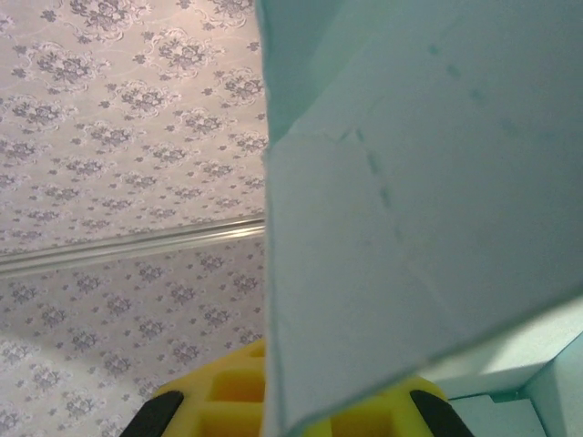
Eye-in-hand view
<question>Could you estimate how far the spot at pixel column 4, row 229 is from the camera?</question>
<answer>0.65m.</answer>
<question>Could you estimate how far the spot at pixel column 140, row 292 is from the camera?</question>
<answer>0.73m.</answer>
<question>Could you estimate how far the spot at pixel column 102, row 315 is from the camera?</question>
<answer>0.71m.</answer>
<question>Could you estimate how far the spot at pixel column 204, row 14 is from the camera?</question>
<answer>0.37m.</answer>
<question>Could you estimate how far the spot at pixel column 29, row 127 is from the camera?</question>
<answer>0.46m.</answer>
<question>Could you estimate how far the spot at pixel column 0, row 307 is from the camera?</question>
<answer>0.72m.</answer>
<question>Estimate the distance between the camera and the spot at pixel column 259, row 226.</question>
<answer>0.78m.</answer>
